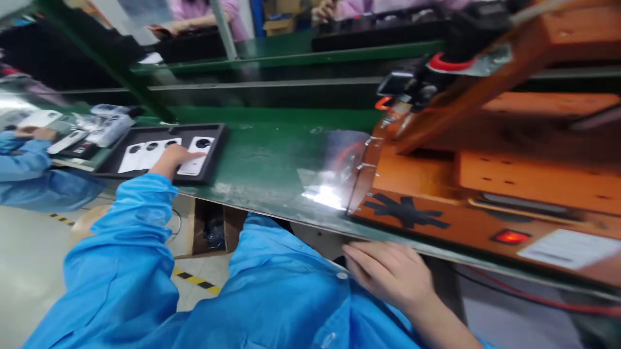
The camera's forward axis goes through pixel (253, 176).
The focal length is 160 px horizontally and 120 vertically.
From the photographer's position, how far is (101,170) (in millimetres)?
554

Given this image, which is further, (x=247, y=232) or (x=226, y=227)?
(x=226, y=227)

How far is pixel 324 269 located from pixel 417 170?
0.319m

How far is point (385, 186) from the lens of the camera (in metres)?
0.265

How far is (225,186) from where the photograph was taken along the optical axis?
45.0cm

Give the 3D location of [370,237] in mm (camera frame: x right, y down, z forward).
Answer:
(242, 168, 322)

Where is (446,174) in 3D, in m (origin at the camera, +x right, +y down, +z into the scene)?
(0.313, -0.004, 0.252)

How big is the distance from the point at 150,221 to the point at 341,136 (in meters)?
0.557

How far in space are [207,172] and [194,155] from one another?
85 mm

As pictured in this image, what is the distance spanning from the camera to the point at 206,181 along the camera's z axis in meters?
0.443

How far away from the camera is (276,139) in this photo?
491mm

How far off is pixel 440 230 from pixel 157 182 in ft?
1.701

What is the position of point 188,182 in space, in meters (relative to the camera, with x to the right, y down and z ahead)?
(-0.186, 0.022, 0.444)

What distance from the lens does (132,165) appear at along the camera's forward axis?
55.4cm

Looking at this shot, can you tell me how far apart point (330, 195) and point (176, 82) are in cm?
159.4

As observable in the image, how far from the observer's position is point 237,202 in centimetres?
41.4

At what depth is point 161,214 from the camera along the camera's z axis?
0.325m

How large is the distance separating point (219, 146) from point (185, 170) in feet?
0.478

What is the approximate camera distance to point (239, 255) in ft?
1.640
